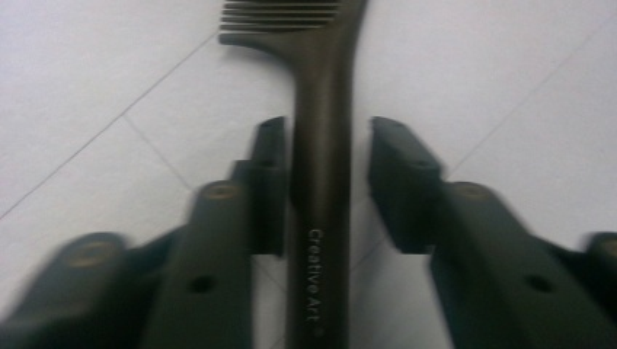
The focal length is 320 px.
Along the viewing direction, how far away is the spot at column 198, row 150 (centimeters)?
11 centimeters.

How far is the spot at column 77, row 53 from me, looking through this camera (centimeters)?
11 centimeters.

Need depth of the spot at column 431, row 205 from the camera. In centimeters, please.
8 centimeters.

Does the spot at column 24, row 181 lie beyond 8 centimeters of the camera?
Yes.

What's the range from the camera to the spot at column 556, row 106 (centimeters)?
11 centimeters.

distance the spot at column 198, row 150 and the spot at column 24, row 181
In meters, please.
0.06 meters.

